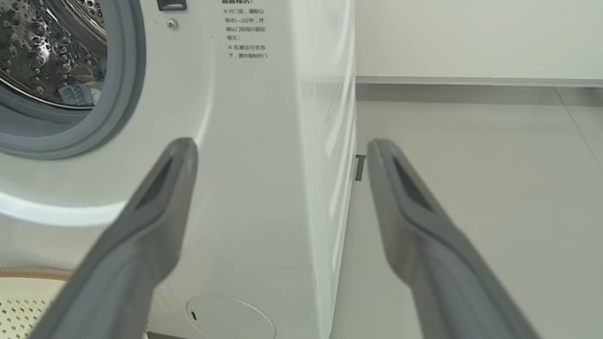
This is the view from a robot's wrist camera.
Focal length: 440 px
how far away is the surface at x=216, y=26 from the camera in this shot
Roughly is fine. About 0.31 meters.
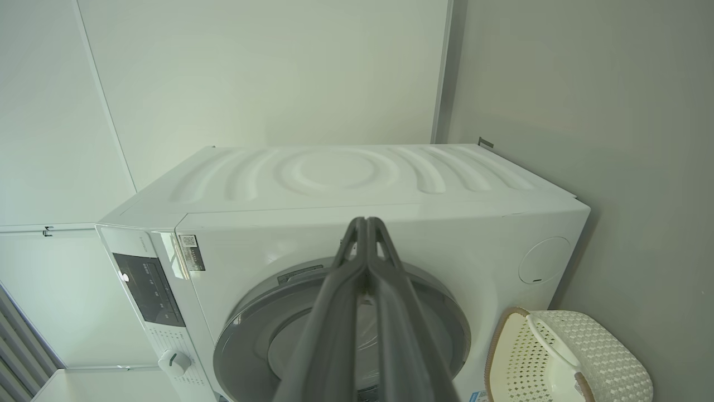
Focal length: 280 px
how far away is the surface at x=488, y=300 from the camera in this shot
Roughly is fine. About 0.54 meters.
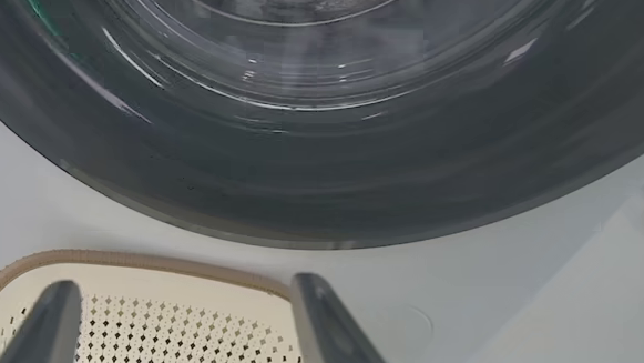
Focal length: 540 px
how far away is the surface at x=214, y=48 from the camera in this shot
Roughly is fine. About 0.38 meters.
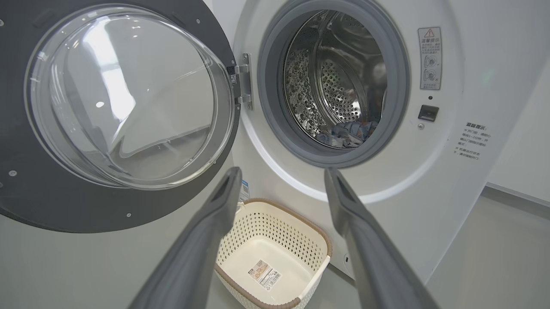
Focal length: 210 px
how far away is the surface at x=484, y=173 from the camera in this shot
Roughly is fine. About 0.28 meters.
